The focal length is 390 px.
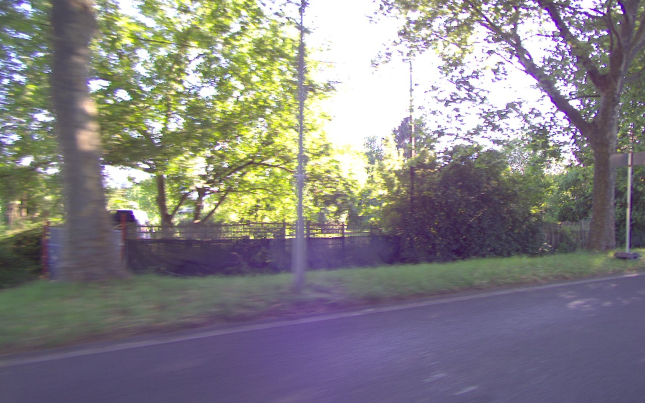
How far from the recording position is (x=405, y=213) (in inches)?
638

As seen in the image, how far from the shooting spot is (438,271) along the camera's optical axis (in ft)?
23.6

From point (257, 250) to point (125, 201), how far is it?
5.25m

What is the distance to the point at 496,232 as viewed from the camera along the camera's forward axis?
17980 mm

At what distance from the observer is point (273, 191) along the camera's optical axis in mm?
16493

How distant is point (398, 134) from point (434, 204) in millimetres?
51264

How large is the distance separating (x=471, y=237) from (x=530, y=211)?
20.2 ft

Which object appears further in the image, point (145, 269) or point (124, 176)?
point (145, 269)

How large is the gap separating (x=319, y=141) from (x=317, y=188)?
4.77ft

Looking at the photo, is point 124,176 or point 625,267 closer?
point 625,267

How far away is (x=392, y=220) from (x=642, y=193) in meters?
18.3

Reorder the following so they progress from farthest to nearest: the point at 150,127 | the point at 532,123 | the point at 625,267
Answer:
1. the point at 532,123
2. the point at 150,127
3. the point at 625,267

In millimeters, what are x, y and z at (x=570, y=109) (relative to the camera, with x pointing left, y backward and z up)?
(-8384, -12745, 2992)

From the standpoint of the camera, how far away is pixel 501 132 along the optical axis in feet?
49.2

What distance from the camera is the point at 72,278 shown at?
1370 cm

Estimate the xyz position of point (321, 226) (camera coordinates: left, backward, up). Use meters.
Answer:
(0.01, -15.64, -0.99)

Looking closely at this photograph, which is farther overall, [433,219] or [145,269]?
[433,219]

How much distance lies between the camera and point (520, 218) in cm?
2065

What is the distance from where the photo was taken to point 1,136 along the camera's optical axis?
1241 centimetres

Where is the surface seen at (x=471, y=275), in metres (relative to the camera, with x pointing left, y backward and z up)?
(-2.72, -6.93, -1.30)

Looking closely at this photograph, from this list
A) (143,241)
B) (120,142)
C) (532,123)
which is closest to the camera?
(120,142)

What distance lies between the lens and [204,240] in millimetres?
13580

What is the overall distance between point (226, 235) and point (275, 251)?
1.88 meters
